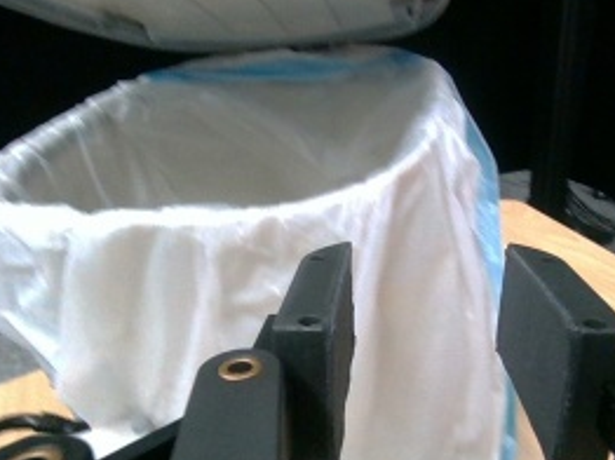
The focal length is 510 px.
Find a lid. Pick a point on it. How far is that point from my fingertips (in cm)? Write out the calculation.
Where the fingertips would meet: at (417, 294), depth ≈ 11.2 cm
Lid: at (200, 17), depth ≈ 26.7 cm
Ahead = object depth - fingertip depth = 26.7 - 11.2 = 15.5 cm
Right of the fingertips ≈ -10.2 cm
Down from the fingertips ≈ -13.7 cm
Straight-line distance = sqrt(ahead^2 + right^2 + down^2) = sqrt(15.5^2 + (-10.2)^2 + (-13.7)^2) = 23.1 cm
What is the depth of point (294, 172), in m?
0.31
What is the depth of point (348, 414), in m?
0.20
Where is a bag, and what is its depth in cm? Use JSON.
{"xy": [196, 151], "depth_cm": 29.6}
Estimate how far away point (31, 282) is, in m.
0.17
